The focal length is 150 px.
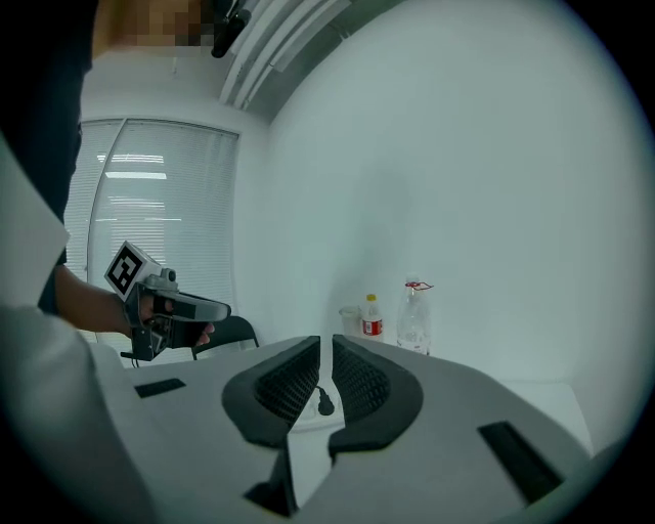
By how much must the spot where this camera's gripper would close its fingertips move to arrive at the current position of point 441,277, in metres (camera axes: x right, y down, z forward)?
(0.310, -0.005, 0.251)

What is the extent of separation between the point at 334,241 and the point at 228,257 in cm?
87.7

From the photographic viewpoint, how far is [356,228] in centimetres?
56.2

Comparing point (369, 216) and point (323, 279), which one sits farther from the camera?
point (323, 279)

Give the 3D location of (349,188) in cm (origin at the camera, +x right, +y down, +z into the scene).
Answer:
(8.6, -28.1, 57.8)

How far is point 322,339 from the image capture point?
71.0 centimetres

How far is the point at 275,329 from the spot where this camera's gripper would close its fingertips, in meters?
1.15

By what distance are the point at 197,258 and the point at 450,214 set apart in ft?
4.51

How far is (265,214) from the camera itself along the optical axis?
3.923ft

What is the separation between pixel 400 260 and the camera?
1.458ft

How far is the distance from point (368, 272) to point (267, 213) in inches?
38.87

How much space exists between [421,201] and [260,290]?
119.7 centimetres

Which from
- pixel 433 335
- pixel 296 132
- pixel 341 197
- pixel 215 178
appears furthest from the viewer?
pixel 215 178

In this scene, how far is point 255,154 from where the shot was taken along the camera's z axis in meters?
1.18

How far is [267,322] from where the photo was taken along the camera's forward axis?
1.18m

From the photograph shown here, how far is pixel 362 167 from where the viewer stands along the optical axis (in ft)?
1.73

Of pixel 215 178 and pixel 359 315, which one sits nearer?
pixel 359 315

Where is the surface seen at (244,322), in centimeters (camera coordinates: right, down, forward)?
(-62.2, 46.9, 102.3)

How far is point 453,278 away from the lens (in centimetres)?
33.3

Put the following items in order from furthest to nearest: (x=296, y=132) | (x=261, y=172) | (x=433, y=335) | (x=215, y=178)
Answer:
(x=261, y=172) → (x=215, y=178) → (x=296, y=132) → (x=433, y=335)

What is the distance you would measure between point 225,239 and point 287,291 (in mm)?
632

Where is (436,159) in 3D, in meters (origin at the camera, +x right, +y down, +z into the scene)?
(0.308, -0.286, 0.339)

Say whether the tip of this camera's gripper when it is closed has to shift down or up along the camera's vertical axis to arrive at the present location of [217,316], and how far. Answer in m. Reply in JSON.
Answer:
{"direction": "down", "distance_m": 0.027}

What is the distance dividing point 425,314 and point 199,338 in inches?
18.77

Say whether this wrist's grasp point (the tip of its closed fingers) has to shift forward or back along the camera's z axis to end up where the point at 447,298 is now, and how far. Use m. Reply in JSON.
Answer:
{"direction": "forward", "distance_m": 0.237}

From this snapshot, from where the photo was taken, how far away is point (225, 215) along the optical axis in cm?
104.7

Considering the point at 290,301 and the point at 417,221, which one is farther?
the point at 290,301
